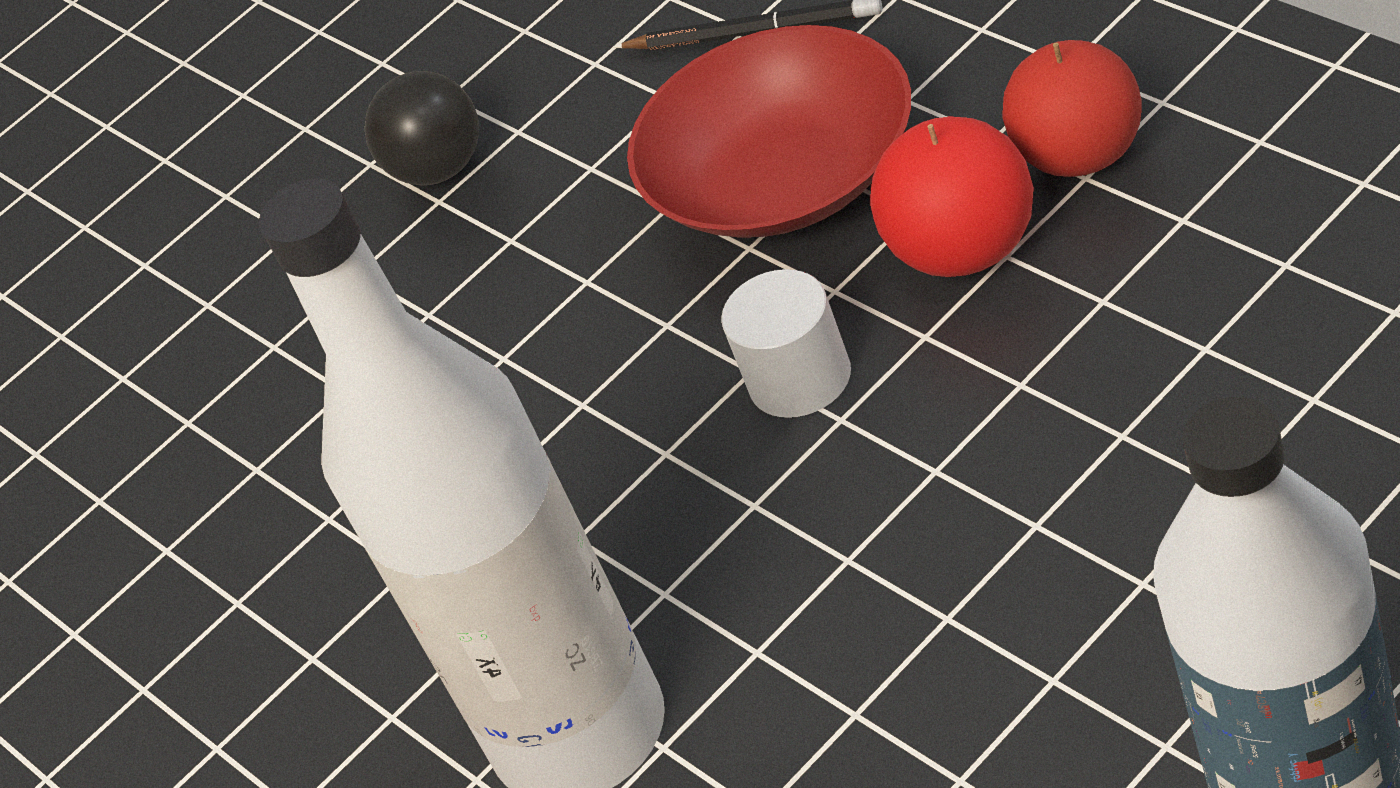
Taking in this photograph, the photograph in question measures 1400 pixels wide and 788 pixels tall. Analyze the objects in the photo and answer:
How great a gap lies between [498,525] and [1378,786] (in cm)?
32.3

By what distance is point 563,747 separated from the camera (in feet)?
3.617

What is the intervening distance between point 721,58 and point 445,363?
16.43 inches

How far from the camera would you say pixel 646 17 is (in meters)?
1.456

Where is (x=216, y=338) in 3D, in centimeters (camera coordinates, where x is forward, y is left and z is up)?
(138.1, 23.8, 2.7)

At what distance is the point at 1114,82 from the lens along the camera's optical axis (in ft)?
4.103

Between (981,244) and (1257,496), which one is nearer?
(1257,496)

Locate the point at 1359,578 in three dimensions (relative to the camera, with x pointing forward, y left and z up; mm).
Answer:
(902, -212, -59)

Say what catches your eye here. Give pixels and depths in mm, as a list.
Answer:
- bottle [1273,617]: 892 mm
- pencil [754,24]: 1416 mm

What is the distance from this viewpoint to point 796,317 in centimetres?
121.1

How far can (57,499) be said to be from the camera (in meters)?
1.335

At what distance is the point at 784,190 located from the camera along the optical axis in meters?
1.331

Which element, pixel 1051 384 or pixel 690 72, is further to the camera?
pixel 690 72

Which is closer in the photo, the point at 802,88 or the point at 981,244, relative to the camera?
the point at 981,244

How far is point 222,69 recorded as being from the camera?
1.531 metres

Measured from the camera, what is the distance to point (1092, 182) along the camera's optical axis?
4.206ft

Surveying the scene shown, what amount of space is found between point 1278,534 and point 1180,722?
0.205 m

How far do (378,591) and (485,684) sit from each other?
0.175 metres
